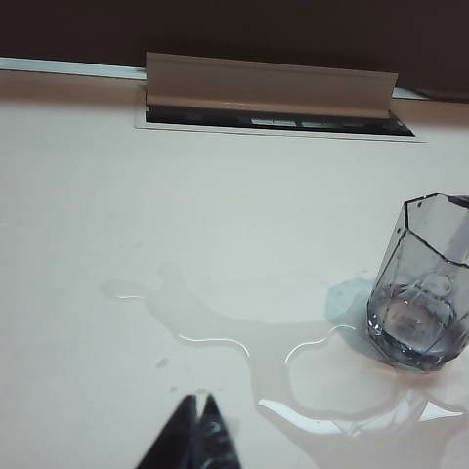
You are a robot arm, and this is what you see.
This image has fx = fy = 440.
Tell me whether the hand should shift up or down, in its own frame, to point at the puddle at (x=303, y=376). Down
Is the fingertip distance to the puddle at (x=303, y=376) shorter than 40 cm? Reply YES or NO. YES
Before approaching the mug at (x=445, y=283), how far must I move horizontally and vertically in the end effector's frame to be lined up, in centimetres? Right 12.5 cm / down 7.0 cm
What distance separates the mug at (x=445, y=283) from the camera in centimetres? 25.9 cm
